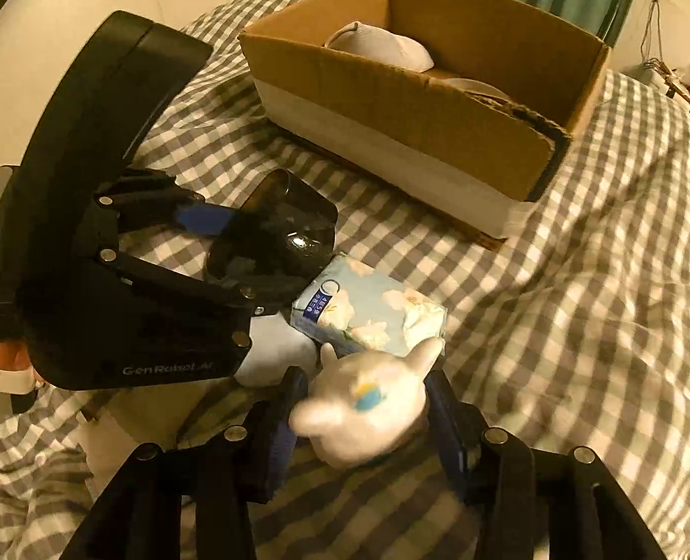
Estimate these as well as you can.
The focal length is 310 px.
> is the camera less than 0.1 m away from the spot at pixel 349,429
yes
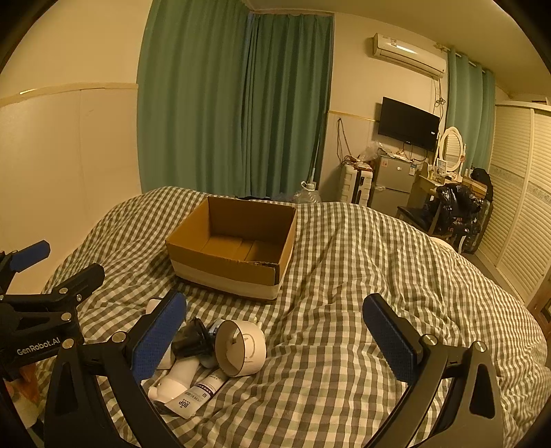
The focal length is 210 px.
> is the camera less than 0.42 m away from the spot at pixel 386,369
yes
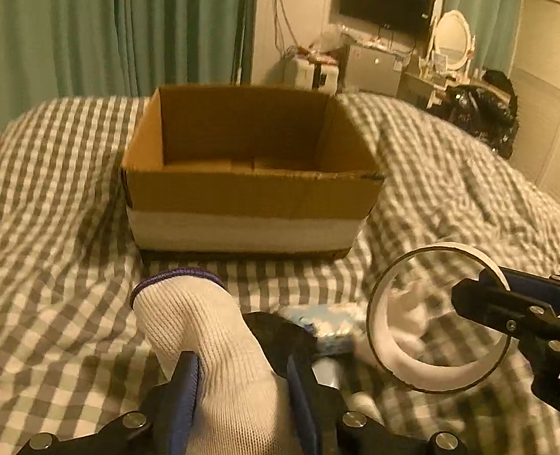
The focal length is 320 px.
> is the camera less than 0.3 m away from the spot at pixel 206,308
yes
